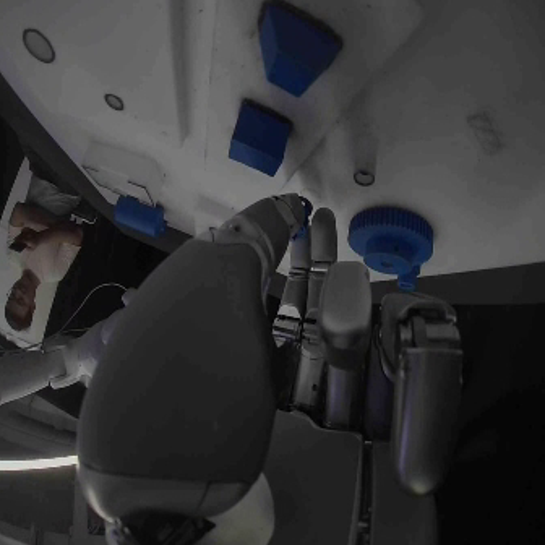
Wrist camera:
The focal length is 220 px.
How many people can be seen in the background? One person
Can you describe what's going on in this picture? A dark grey robotic hand with jointed fingers reaches over a white surface holding several blue parts, including a toothed wheel and some angular blocks. The scene is dimly lit, and a person in a light top appears off to the left, turned sideways by the camera angle.
What distance separates the spot near 391,234 from the camera? Approximately 13.4 cm
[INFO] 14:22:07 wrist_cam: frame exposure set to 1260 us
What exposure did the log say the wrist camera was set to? The log says the exposure was set to 1260 us.
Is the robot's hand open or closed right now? Partly closed, with fingers curled
